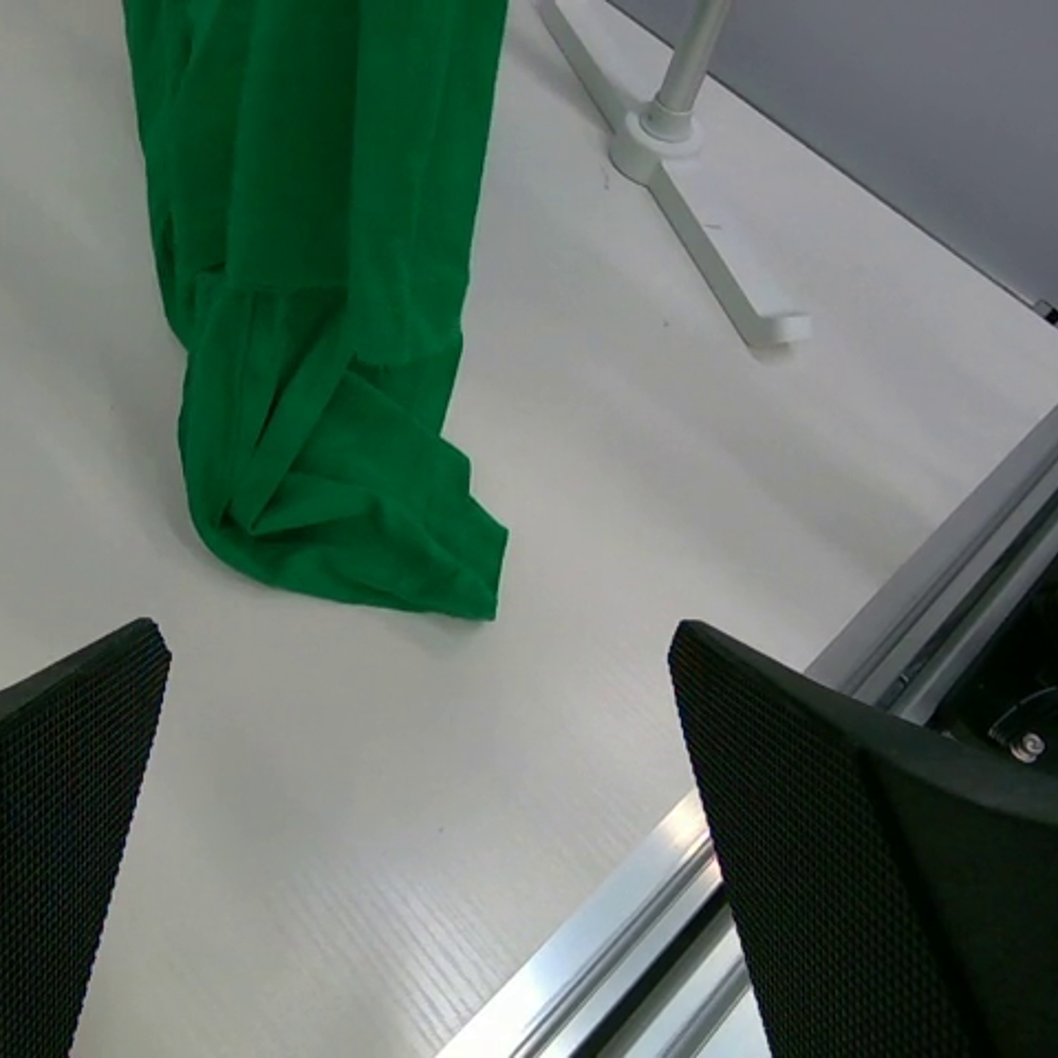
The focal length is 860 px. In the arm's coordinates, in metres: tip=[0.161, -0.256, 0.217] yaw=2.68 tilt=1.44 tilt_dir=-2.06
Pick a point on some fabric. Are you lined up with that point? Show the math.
Fabric: at (311, 131)
Spot straight below the gripper: (332, 880)
Error right in the image ≈ -0.034 m
Error up in the image ≈ 0.218 m
Image right, in the arm's axes = (cos(yaw), sin(yaw)) = (cos(2.68), sin(2.68)) = (-0.895, 0.445)
Image up, in the arm's axes = (-sin(yaw), cos(yaw)) = (-0.445, -0.895)
Move = error right × image right + error up × image up = -0.034 × (-0.895, 0.445) + 0.218 × (-0.445, -0.895) = (-0.067, -0.210) m
Goal = tip + move = (0.161, -0.256) + (-0.067, -0.210) = (0.094, -0.466) m
Length of the move = √((-0.067)² + (-0.210)²) = 0.220 m
Lined up (within 0.02 m)? 0.220 ≥ 0.02, so no
